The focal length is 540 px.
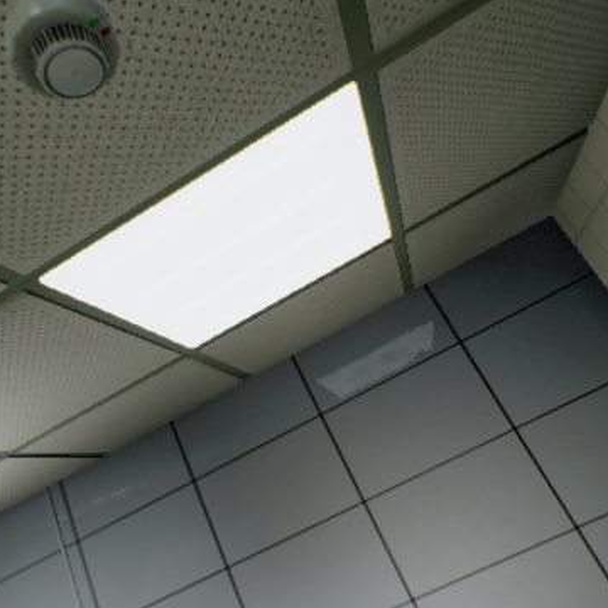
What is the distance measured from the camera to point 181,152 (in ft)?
4.03

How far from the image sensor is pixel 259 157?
138cm

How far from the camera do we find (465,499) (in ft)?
8.65

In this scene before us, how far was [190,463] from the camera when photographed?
2994 mm

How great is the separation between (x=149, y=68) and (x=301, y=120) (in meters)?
0.43

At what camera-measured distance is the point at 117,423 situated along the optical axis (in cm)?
268

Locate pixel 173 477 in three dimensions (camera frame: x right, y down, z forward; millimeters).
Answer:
(-757, 991, 2996)

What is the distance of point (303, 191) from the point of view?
161 centimetres

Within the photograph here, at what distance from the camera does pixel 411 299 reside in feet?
9.70

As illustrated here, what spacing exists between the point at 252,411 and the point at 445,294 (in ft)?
3.99

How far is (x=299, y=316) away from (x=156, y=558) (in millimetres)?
1614

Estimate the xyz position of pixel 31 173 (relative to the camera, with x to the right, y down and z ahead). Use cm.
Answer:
(-56, -27, 107)

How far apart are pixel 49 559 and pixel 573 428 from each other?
2.94 m

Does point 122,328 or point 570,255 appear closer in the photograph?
point 122,328

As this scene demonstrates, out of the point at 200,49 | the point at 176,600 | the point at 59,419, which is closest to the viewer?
the point at 200,49

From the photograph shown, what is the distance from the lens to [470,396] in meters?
2.76

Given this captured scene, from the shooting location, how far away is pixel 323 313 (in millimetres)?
2640

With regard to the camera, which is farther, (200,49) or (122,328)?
(122,328)

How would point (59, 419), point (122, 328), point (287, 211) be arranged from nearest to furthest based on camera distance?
point (287, 211) < point (122, 328) < point (59, 419)

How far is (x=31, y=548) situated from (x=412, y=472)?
230 centimetres

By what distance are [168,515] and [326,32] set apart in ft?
8.67

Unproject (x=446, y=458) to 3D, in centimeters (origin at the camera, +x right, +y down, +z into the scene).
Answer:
(69, 77, 270)

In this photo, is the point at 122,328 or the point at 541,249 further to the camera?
the point at 541,249
